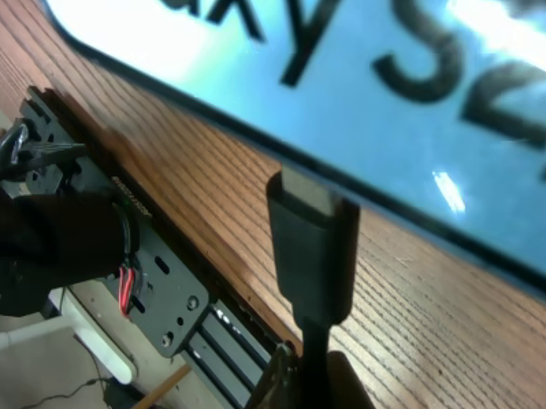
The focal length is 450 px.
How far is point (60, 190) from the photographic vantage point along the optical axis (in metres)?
0.369

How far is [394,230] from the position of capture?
0.255 meters

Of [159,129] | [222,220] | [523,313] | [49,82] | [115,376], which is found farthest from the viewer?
[115,376]

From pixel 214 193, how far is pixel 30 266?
4.76 inches

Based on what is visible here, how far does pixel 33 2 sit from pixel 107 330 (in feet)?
5.073

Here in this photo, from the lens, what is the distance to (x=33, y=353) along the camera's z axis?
1.970 m

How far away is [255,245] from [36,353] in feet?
6.580

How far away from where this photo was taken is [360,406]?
0.218ft

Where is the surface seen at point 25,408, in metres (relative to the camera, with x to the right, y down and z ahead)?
(-1.071, 0.890, 2.038)

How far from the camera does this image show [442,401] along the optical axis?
246 millimetres

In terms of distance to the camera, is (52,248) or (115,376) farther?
(115,376)

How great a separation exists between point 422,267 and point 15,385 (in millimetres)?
2307

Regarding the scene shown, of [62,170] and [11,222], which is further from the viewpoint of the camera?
[62,170]

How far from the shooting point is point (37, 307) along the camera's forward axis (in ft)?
0.907

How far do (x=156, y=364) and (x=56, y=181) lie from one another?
1414 millimetres

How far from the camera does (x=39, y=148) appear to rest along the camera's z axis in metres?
0.351

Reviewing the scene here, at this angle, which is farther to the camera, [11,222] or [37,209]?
[37,209]

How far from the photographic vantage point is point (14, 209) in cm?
24.5

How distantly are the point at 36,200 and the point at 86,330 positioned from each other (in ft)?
5.434

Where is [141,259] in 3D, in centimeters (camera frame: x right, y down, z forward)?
(-9.3, 4.0, 33.1)

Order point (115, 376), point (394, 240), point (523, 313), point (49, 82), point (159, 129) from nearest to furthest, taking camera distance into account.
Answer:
1. point (523, 313)
2. point (394, 240)
3. point (159, 129)
4. point (49, 82)
5. point (115, 376)

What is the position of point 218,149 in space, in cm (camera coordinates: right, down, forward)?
(-3.7, -3.8, 32.0)

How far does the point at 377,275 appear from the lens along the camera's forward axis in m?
0.263
